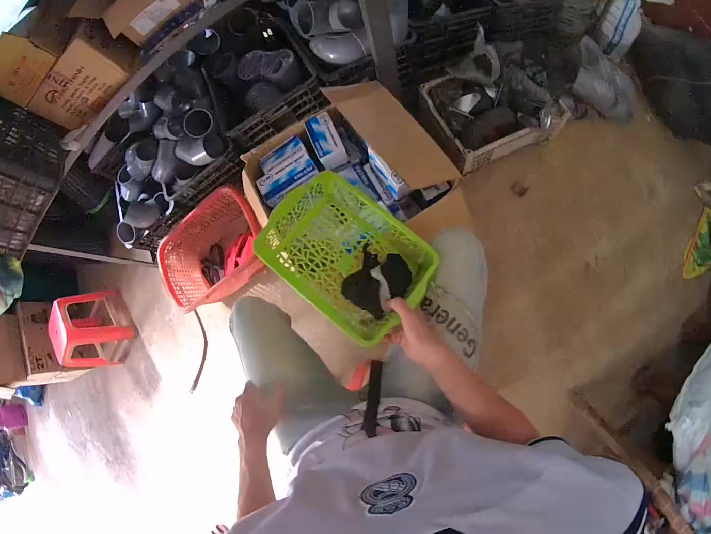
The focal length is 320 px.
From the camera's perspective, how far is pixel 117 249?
1349 millimetres

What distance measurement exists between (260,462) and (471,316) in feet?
1.477

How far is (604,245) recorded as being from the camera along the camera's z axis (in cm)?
102.3

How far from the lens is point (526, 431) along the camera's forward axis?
0.374m

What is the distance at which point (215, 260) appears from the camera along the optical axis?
1240mm

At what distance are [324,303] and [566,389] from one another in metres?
0.959

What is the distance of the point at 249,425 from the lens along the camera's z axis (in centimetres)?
48.5

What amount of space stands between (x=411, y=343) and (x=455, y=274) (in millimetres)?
151

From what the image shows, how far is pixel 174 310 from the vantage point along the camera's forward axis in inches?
49.89

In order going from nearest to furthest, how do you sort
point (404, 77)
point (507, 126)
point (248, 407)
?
point (248, 407)
point (507, 126)
point (404, 77)

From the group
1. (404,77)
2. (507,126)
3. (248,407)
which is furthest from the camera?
(404,77)

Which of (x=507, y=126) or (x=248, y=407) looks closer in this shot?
(x=248, y=407)

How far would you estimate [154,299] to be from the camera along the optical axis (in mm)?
1302

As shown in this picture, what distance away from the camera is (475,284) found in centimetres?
57.1

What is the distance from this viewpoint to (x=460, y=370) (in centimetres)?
47.4

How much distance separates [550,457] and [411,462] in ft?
0.514

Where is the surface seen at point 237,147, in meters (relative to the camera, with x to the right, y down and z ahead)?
(-0.393, -0.395, 0.955)

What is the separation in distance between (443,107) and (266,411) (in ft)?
3.315

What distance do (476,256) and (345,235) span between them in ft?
0.876

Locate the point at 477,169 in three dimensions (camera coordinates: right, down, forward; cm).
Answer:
(45.2, -36.2, 108.6)

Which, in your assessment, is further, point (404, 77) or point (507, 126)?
point (404, 77)

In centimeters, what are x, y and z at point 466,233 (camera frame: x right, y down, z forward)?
(21.4, -6.4, 58.7)
